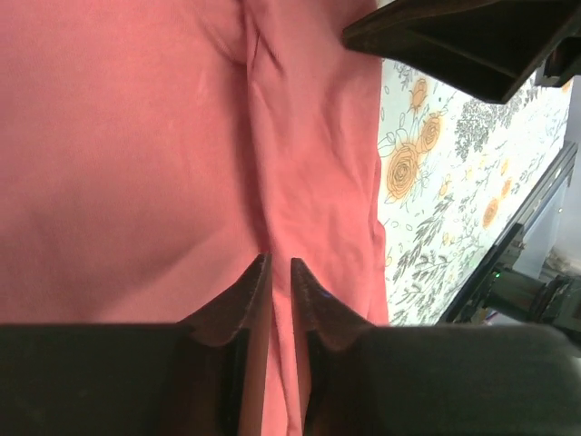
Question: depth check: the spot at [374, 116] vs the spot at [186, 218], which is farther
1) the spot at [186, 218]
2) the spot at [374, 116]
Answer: 2

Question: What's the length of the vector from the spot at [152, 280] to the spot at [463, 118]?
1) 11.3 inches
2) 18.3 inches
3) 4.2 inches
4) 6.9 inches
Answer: 1

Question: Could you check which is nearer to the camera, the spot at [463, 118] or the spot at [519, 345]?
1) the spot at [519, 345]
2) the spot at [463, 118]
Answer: 1

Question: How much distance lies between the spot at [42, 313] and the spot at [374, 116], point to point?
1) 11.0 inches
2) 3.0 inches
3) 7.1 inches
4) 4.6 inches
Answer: 3

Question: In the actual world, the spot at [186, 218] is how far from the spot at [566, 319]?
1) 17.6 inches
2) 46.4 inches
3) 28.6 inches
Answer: 1

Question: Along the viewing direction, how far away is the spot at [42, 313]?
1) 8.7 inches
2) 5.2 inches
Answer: 2

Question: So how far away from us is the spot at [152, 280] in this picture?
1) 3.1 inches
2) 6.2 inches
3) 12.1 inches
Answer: 2

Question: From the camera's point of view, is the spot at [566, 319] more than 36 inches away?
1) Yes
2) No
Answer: 2

